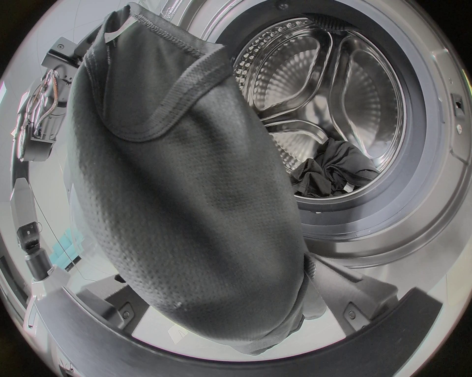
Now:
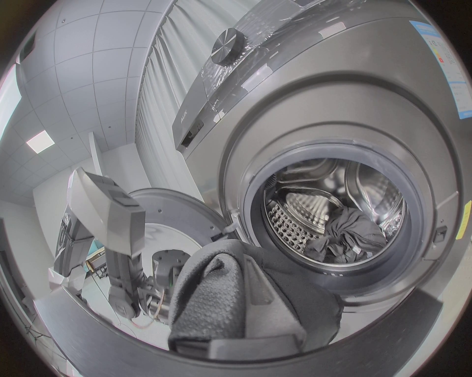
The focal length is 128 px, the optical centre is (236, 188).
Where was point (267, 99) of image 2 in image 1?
out of view
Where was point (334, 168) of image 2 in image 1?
[315, 95]
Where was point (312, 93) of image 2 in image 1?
out of view
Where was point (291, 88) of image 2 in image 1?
out of view
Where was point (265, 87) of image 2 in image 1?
out of view
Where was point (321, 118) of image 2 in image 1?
out of view
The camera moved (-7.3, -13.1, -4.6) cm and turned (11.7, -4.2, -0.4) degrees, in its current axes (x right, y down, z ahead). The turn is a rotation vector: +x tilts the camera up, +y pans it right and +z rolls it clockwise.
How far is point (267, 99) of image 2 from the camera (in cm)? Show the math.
In image 1: out of view, so can't triangulate
Depth ≈ 13.6 cm
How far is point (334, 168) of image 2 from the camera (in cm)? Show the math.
In image 1: (315, 95)
Lens distortion: too large to triangulate
Depth ≈ 33.4 cm
